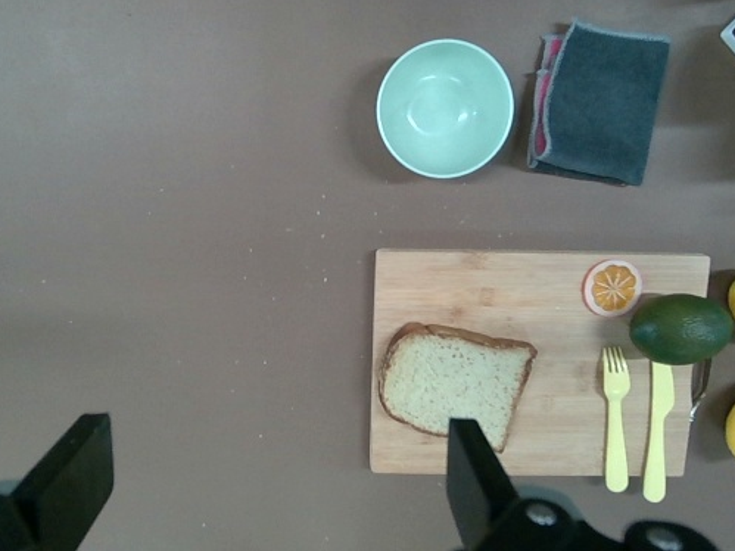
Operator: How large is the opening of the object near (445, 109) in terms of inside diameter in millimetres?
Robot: 105 millimeters
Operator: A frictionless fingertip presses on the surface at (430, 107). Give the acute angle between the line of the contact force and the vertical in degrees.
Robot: 6 deg
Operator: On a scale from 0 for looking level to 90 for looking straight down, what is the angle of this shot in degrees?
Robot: 75 deg
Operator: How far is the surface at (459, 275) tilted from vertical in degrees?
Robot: 89 deg
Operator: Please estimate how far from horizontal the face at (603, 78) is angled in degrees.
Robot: 7 deg
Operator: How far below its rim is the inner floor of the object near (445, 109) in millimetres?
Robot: 38 millimeters
